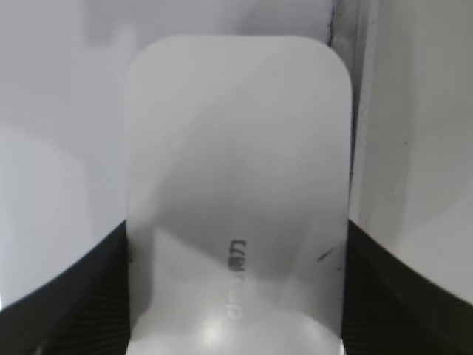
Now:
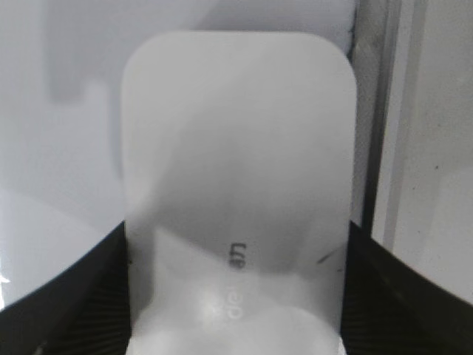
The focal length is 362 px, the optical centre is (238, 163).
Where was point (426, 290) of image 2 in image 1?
on the gripper
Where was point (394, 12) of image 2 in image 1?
[364, 10]
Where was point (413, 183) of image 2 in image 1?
[384, 154]
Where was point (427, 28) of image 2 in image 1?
[391, 23]
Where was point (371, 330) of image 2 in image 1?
on the gripper
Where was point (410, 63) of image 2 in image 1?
[378, 52]
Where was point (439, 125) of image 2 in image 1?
[404, 104]
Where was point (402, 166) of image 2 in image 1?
[375, 138]
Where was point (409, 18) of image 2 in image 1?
[377, 15]
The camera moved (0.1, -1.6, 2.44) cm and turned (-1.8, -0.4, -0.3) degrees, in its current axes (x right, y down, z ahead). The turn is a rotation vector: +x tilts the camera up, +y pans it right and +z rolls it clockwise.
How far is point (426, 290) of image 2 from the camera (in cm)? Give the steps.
In image 1: it moves with the camera, so can't triangulate
Depth ≈ 7.7 cm
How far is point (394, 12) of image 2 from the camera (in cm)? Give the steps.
In image 1: (364, 10)
Lens distortion: small
With the camera's turn undone = (364, 10) rotated by (1.8, 0.4, 0.3) degrees = (369, -3)
Shift in x = 369 - 394 = -25 px
Pixels from centre = 369 - 238 = 131 px
Depth = (focal length * move right - pixels from centre * move ahead) / shift = (362 * 0.1 - 131 * 2.44) / (-25) = (36.2 - 319.64) / (-25) = -283.44 / (-25) = 11.3 cm
